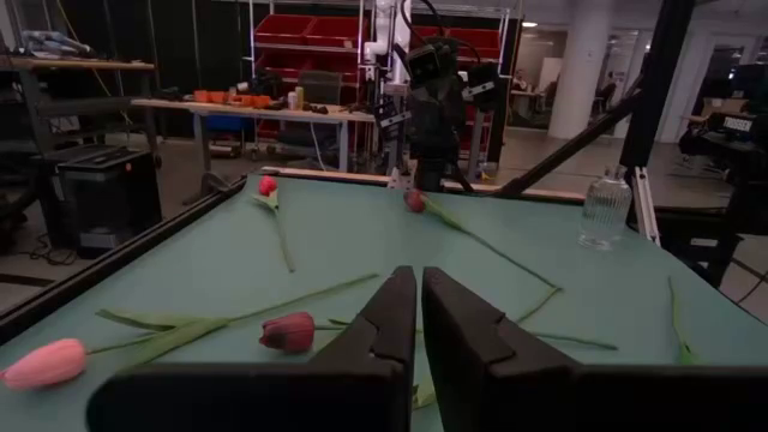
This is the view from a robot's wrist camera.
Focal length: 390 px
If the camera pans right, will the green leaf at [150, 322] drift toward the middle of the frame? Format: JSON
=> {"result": "no"}
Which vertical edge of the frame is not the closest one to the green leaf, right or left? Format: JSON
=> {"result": "right"}
